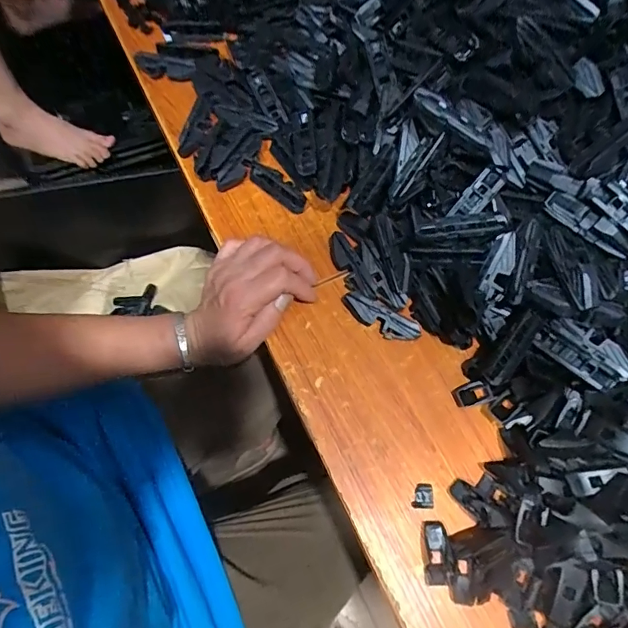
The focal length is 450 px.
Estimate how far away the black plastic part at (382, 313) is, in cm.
40.5
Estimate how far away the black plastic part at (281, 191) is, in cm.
46.4
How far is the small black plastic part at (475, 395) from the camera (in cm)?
38.4
